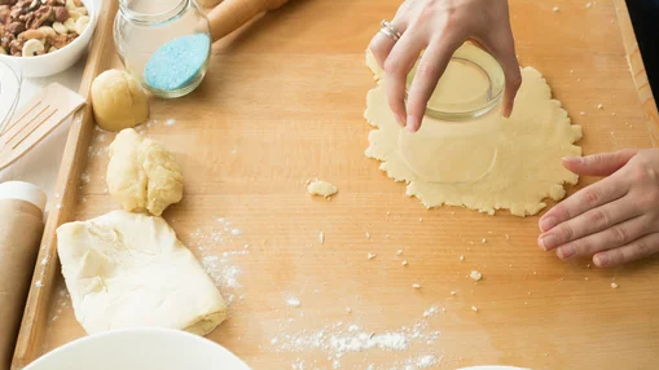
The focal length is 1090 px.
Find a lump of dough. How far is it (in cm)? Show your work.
Position in the image: (135, 276)
Edges: (57, 239), (225, 315)
Span in pixels = √((225 - 57)² + (315 - 239)²) = 184 px
Real span ≈ 17.2 cm
Depth = focal length × real span / span in pixels = 1090 × 17.2 / 184 = 101.9 cm
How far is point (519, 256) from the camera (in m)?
1.062
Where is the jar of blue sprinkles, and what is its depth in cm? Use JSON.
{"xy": [162, 34], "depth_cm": 114.0}
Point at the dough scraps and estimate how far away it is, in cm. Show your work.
Position in the image: (512, 161)
Edges: (369, 145), (579, 153)
Span in pixels = √((579 - 369)² + (153 - 145)²) = 210 px
Real span ≈ 21.7 cm
Depth = focal length × real span / span in pixels = 1090 × 21.7 / 210 = 112.6 cm
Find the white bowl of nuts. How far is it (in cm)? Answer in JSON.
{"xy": [35, 23], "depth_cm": 118.0}
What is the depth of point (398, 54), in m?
1.057
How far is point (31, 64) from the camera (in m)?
1.171
